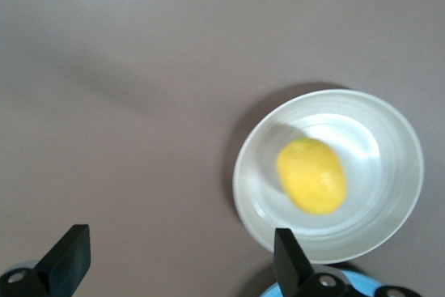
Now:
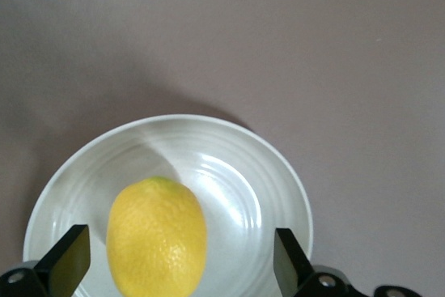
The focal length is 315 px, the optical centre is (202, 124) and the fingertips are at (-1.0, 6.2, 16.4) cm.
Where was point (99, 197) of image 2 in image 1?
[264, 162]
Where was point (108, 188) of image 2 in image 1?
[268, 156]
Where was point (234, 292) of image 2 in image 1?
[374, 197]
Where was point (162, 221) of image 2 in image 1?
[311, 162]
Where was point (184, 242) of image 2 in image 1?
[328, 169]
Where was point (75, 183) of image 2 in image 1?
[248, 159]
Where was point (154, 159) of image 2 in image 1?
[288, 129]
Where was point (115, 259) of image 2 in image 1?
[291, 190]
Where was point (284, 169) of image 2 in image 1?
[379, 105]
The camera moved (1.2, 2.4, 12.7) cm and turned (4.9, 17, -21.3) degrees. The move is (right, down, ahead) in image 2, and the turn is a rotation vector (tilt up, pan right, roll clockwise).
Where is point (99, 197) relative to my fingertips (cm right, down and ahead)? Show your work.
Match in image 1: (264, 162)
Lens distortion: small
Corrected for the turn = (264, 162) rotated by (-4.9, -17, 21.3) degrees = (149, 192)
Shift in x = 149 - 99 = 50 px
Pixels from centre = 149 - 202 = -53 px
Depth = (focal length · move right - pixels from centre · move ahead) / shift = (315 · 1.2 - (-53) · 12.7) / 50 = (378 - (-673.1)) / 50 = 1051.1 / 50 = 21.0 cm
Right of the camera = (x - centre x) · depth / focal length = (99 - 202) · 21.0 / 315 = -6.9 cm
Down from the camera = (y - centre y) · depth / focal length = (197 - 124) · 21.0 / 315 = 4.9 cm
From the fingertips = (right, down, depth) - fingertips = (-6.9, 4.9, 21.0) - (-1.0, 6.2, 16.4) = (-5.9, -1.3, 4.6) cm
Between the fingers? no
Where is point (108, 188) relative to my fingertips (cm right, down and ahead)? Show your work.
Match in image 1: (268, 156)
Lens distortion: small
Corrected for the turn = (268, 156) rotated by (-4.9, -17, 21.3) degrees = (155, 187)
Shift in x = 155 - 108 = 47 px
Pixels from centre = 155 - 202 = -47 px
Depth = (focal length · move right - pixels from centre · move ahead) / shift = (315 · 1.2 - (-47) · 12.7) / 47 = (378 - (-596.9)) / 47 = 974.9 / 47 = 20.7 cm
Right of the camera = (x - centre x) · depth / focal length = (108 - 202) · 20.7 / 315 = -6.2 cm
Down from the camera = (y - centre y) · depth / focal length = (188 - 124) · 20.7 / 315 = 4.2 cm
From the fingertips = (right, down, depth) - fingertips = (-6.2, 4.2, 20.7) - (-1.0, 6.2, 16.4) = (-5.2, -2.0, 4.3) cm
Between the fingers? no
